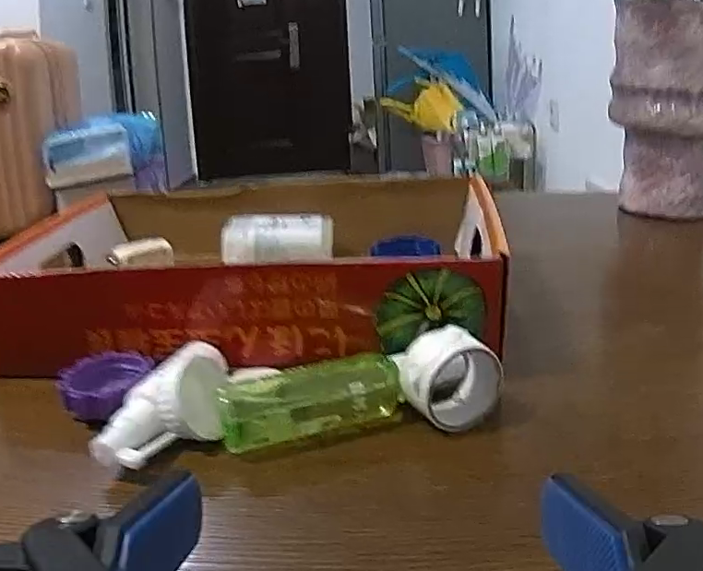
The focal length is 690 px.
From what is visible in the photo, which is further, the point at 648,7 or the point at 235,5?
the point at 235,5

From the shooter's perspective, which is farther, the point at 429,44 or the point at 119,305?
the point at 429,44

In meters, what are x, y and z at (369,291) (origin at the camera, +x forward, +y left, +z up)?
(0.352, -0.009, -0.003)

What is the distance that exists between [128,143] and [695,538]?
27.43 inches

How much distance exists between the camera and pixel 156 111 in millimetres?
4257

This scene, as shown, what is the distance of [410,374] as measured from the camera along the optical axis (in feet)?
1.036

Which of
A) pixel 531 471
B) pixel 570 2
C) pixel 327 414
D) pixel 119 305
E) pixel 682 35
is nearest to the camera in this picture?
pixel 531 471

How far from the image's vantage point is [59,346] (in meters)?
0.386

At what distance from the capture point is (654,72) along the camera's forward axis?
624mm

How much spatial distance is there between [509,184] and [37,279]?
6.531 feet

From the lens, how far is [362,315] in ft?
1.174

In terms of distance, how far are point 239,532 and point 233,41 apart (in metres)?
4.935

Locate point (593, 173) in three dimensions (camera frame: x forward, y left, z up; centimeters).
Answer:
(163.8, -60.5, 28.5)

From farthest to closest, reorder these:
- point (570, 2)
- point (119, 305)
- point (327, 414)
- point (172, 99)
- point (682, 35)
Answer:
point (172, 99)
point (570, 2)
point (682, 35)
point (119, 305)
point (327, 414)

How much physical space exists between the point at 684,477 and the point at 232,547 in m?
0.193

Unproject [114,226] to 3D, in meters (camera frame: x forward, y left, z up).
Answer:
(0.579, 0.208, 0.053)

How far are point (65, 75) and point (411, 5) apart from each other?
2583mm

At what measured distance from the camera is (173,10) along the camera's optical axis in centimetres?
455.3

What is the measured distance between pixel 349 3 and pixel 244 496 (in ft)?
15.904

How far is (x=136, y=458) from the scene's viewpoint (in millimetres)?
290

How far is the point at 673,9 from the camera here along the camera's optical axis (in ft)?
1.939

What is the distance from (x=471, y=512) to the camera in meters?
0.260

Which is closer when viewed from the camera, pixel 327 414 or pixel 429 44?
pixel 327 414
